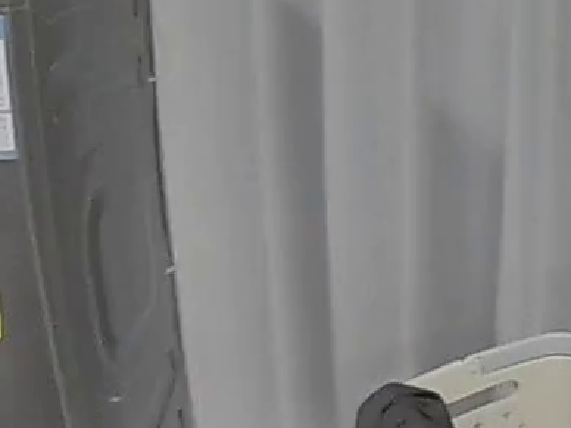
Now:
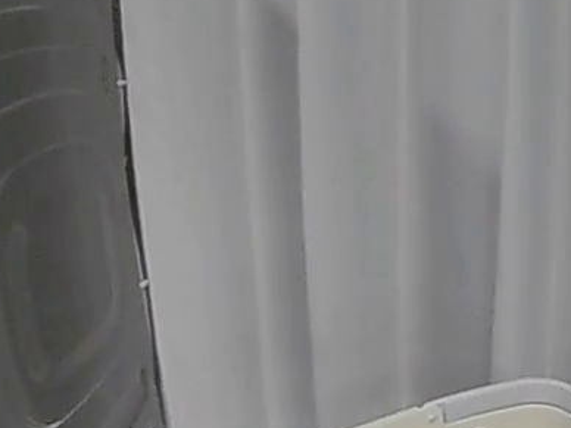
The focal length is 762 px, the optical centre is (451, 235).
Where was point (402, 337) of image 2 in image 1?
[405, 315]
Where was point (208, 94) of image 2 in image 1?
[229, 92]
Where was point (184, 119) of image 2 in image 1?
[208, 115]
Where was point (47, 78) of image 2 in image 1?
[106, 73]
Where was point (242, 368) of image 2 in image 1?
[257, 349]
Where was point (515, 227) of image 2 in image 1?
[516, 207]
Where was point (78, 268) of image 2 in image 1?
[129, 252]
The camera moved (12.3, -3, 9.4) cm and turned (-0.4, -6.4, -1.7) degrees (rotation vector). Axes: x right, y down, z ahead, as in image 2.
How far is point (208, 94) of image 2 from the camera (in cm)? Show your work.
Match in image 1: (229, 92)
Lens distortion: too large to triangulate
Estimated depth ≈ 90.6 cm
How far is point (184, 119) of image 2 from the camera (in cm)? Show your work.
Match in image 1: (208, 115)
Lens distortion: too large to triangulate
Estimated depth ≈ 89.7 cm
